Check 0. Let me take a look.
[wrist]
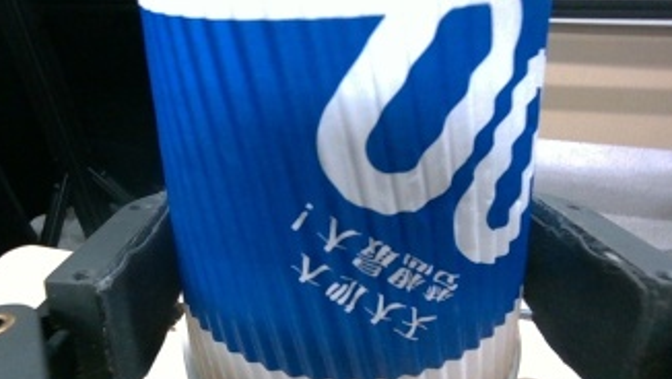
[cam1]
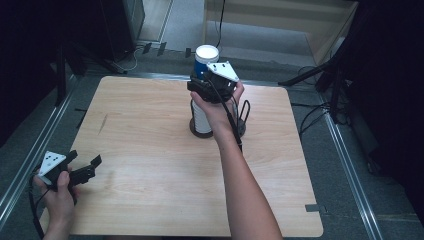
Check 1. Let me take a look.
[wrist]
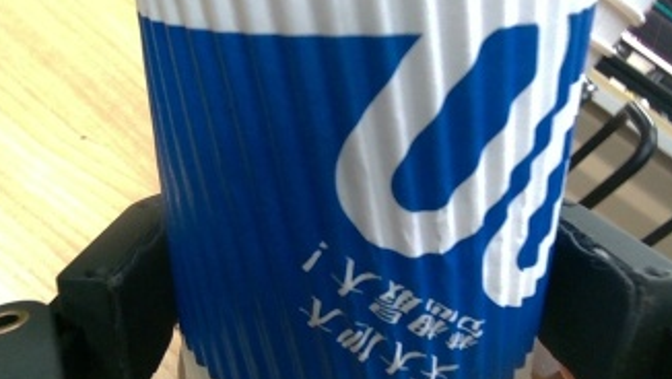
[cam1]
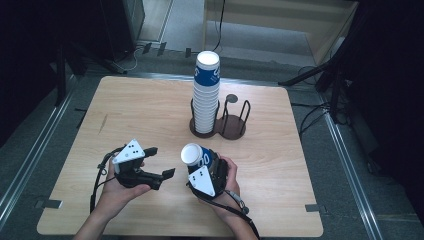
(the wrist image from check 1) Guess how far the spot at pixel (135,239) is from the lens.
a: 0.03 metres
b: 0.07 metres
b: 0.07 metres
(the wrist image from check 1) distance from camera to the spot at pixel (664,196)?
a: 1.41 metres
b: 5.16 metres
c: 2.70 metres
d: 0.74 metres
a: 1.41 metres
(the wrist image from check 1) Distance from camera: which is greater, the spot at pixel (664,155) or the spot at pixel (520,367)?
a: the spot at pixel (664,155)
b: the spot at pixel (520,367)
a: the spot at pixel (664,155)
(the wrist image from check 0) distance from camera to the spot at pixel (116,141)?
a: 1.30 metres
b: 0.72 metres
a: 1.30 metres
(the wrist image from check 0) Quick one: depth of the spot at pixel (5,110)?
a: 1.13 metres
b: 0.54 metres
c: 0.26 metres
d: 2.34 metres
a: 1.13 metres
